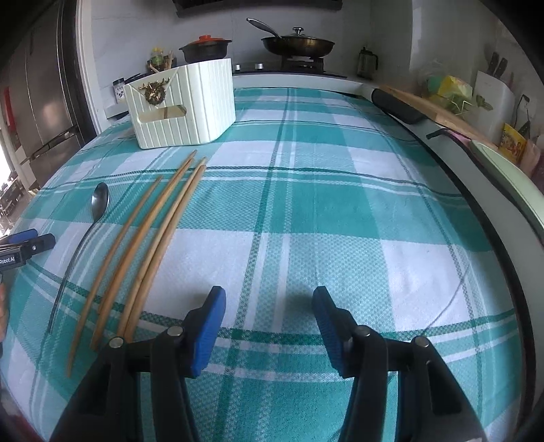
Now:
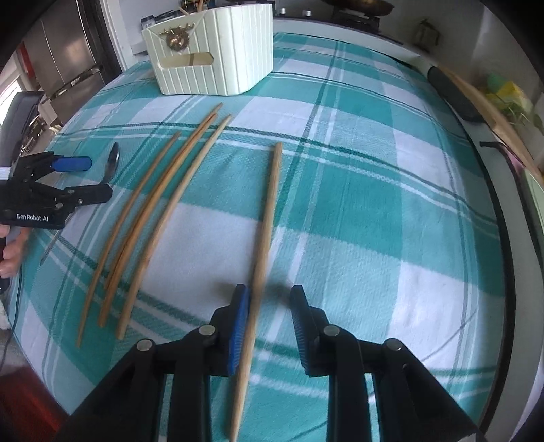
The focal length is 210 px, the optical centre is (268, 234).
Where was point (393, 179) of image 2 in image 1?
[355, 182]
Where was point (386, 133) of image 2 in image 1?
[342, 151]
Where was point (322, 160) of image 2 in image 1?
[290, 179]
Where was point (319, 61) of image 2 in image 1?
[275, 107]
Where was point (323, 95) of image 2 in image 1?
[282, 133]
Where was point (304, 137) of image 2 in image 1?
[271, 165]
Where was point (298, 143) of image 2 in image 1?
[267, 171]
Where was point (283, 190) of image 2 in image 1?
[261, 206]
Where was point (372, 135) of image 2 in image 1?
[329, 155]
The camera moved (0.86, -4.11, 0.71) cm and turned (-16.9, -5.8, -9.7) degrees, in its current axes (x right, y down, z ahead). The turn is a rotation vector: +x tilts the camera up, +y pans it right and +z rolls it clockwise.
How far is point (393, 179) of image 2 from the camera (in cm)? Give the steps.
Same point in image 1: (355, 182)
Lens distortion: too large to triangulate
Estimated depth ≈ 16.2 cm
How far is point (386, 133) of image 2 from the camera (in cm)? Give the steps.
Same point in image 1: (342, 151)
Lens distortion: too large to triangulate
Estimated depth ≈ 19.1 cm
